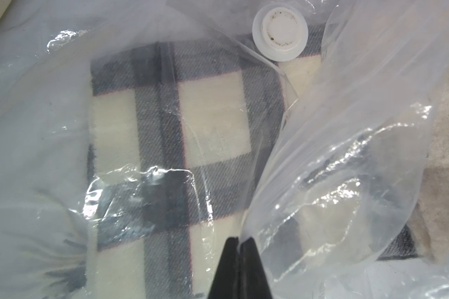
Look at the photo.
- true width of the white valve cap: 0.06 metres
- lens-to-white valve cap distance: 0.25 metres
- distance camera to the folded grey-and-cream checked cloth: 0.25 metres
